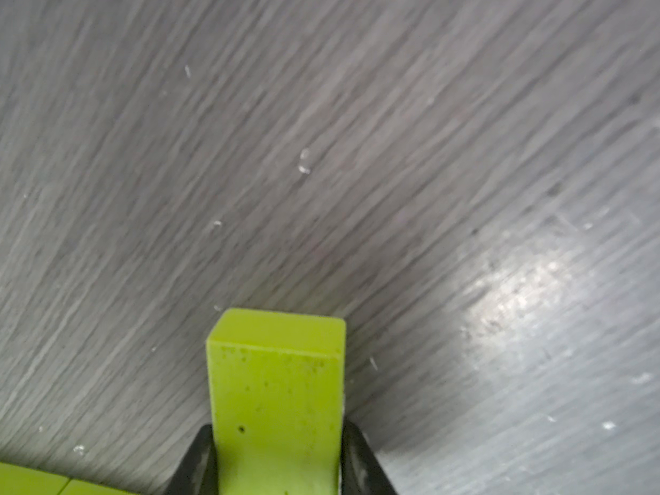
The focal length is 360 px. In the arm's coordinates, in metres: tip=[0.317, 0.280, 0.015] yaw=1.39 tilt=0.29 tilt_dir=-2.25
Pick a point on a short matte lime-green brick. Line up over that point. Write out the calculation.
Short matte lime-green brick: pixel (277, 385)
Spot straight below the gripper: (290, 440)
Error right in the picture ~ 0.000 m
Error up in the picture ~ 0.026 m
Picture right, in the arm's axes = (cos(yaw), sin(yaw)) = (cos(1.39), sin(1.39)) = (0.180, 0.984)
Picture up, in the arm's axes = (-sin(yaw), cos(yaw)) = (-0.984, 0.180)
Move = error right * picture right + error up * picture up = 0.000 * (0.180, 0.984) + 0.026 * (-0.984, 0.180) = (-0.026, 0.005) m
Target = tip + move = (0.317, 0.280) + (-0.026, 0.005) = (0.291, 0.285) m
Distance to move = sqrt((-0.026)**2 + 0.005**2) = 0.026 m
Lined up to begin with (within 0.02 m)? 0.026 >= 0.02, so no
